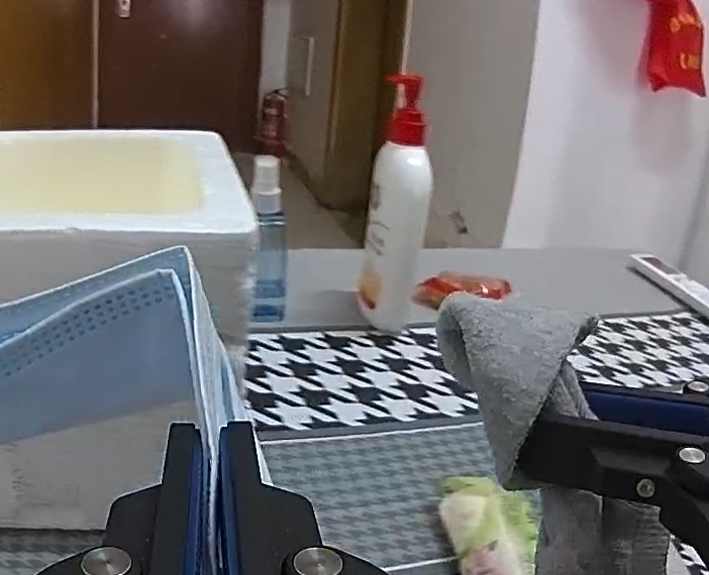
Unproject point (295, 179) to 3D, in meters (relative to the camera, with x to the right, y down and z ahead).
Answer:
(-0.328, -0.617, 3.505)

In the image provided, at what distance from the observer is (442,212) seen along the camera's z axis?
1.97 metres

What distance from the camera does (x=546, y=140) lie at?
1.55 meters

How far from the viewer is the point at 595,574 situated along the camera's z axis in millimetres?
149

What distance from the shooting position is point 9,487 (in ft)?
0.79

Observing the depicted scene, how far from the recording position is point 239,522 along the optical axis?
0.09 m

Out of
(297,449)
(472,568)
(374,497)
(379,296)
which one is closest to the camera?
(472,568)

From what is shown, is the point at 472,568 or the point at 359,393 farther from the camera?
the point at 359,393

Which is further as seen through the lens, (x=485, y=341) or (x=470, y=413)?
(x=470, y=413)

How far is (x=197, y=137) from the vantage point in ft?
1.16

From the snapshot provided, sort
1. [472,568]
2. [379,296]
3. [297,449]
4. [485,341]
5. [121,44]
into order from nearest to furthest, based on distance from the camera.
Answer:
1. [485,341]
2. [472,568]
3. [297,449]
4. [379,296]
5. [121,44]

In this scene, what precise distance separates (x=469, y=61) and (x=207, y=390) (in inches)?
70.80

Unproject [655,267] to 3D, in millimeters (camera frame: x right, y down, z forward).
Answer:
(375, -22, 703)

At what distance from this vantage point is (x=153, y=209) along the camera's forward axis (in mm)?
357

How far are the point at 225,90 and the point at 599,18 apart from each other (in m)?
2.79

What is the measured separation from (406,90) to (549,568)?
36.8 cm

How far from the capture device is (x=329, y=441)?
0.37m

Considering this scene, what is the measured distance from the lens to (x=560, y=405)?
0.515 feet

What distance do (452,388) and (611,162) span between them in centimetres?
143.7

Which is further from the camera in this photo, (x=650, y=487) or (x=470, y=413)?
(x=470, y=413)

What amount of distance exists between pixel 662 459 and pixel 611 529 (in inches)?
1.07

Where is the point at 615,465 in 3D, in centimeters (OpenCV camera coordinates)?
(6.6, 4.3, 14.0)

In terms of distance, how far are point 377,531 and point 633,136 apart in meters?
1.64
